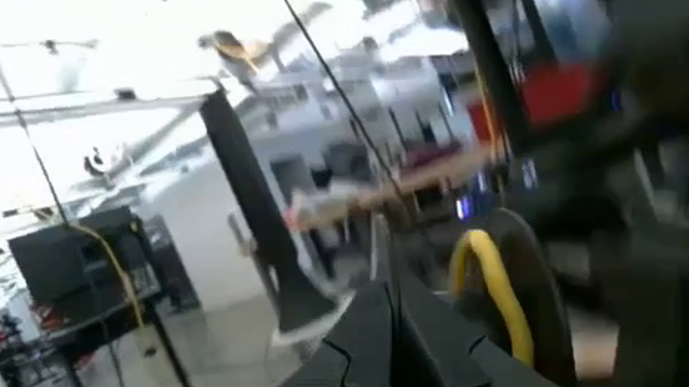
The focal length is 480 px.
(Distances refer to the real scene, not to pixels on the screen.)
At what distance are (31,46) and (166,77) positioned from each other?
3.252 ft

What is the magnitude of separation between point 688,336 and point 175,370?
2938mm

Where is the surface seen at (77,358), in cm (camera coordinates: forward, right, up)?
(234.7, -133.1, -82.3)

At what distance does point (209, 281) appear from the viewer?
4.765 metres

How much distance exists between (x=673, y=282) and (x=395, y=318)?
0.080 meters

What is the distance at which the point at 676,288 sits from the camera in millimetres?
115

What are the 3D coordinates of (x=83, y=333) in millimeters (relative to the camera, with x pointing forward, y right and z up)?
(2365, -1307, -701)

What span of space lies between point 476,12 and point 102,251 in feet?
7.408

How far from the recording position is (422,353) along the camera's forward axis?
7.4 cm

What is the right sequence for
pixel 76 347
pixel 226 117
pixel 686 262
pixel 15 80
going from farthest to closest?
pixel 15 80, pixel 76 347, pixel 226 117, pixel 686 262

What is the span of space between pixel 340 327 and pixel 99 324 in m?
2.709

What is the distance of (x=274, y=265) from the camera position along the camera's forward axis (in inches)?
73.09

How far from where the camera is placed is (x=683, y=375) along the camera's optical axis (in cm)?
10.9

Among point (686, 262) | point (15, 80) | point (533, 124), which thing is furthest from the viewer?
point (15, 80)

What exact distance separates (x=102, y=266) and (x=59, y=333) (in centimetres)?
36.8

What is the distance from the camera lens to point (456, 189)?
2502mm

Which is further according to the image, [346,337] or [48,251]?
[48,251]

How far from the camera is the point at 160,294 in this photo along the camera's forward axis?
8.263 feet

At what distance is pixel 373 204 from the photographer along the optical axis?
257.0 centimetres

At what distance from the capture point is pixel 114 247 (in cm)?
248.5

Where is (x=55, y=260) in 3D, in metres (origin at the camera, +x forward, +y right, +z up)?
(2.350, -1.428, -0.334)

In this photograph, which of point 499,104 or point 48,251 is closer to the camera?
point 499,104
